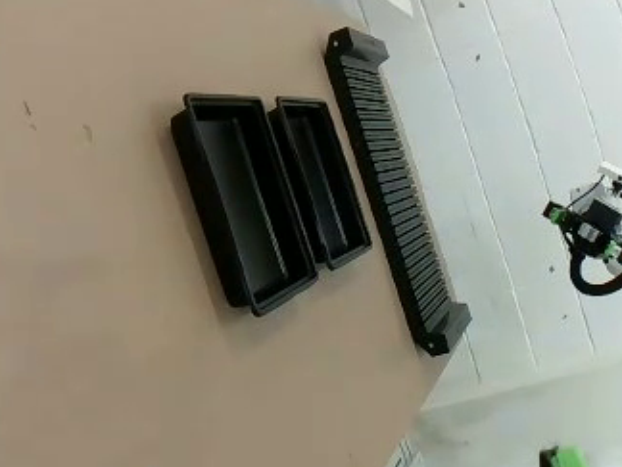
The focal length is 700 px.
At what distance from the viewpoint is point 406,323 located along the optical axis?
94.3cm

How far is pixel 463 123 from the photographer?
82.77 inches

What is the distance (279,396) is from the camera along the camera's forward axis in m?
0.600

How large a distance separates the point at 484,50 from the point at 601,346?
98.7cm

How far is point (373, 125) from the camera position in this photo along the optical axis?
3.245 ft

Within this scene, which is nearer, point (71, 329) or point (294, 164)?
point (71, 329)

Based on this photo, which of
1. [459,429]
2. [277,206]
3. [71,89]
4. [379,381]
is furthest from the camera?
[459,429]

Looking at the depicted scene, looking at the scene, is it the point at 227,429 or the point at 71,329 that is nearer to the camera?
the point at 71,329

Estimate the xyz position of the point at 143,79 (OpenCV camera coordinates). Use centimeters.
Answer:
(-13.7, -12.5, 54.6)

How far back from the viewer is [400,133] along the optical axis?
3.676 feet

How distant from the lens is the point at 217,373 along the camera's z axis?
0.528 m

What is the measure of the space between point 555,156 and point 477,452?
3.241ft

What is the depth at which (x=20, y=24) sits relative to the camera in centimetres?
43.1

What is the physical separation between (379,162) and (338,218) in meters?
0.182

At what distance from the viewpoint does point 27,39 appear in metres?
0.436

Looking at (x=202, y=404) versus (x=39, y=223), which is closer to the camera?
(x=39, y=223)

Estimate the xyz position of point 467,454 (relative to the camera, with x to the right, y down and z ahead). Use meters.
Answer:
(0.509, 0.728, 2.170)

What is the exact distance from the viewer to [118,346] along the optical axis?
17.26 inches

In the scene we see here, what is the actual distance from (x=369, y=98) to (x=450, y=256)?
1226 millimetres

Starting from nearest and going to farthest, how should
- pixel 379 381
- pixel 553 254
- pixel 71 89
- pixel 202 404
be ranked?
1. pixel 71 89
2. pixel 202 404
3. pixel 379 381
4. pixel 553 254

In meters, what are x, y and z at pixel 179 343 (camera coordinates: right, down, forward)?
(-0.097, 0.079, 0.500)

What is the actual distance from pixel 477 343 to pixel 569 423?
0.396m

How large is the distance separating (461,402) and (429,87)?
3.340ft
